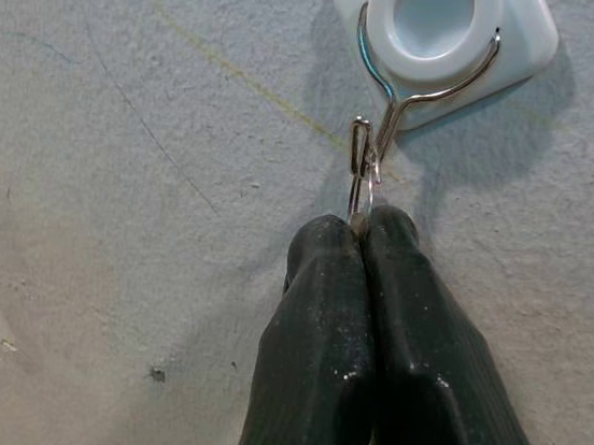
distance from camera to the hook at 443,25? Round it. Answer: ~10 cm
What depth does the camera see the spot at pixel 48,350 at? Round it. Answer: ~22 cm
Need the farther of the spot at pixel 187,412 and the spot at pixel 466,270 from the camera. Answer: The spot at pixel 187,412
